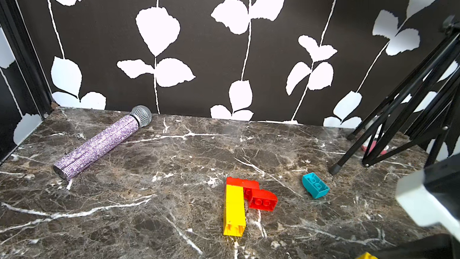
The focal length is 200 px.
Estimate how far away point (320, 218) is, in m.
0.388
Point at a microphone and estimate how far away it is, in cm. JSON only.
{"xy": [98, 144], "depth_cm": 39.6}
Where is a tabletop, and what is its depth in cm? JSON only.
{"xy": [122, 229], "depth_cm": 31.5}
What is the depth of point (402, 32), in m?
0.538
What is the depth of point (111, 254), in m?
0.285
